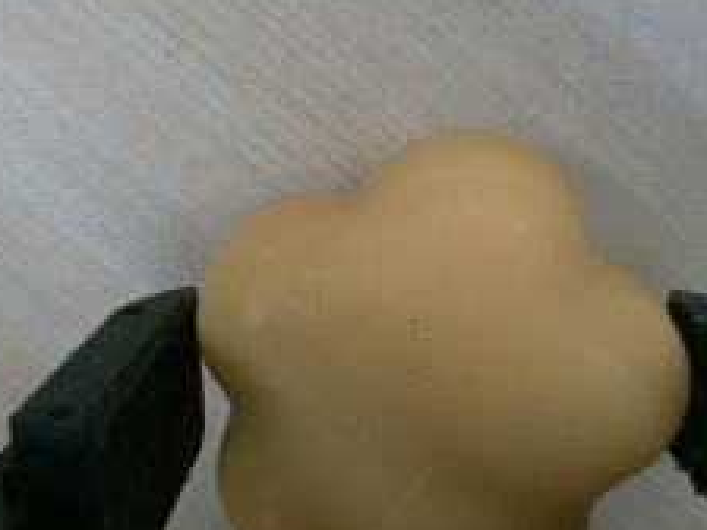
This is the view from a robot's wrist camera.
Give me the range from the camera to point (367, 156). approx. 11.3 cm
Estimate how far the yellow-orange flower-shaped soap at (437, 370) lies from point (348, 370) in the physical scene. approx. 1.0 cm
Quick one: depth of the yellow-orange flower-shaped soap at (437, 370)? approx. 7.2 cm
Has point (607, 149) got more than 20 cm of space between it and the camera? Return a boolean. false
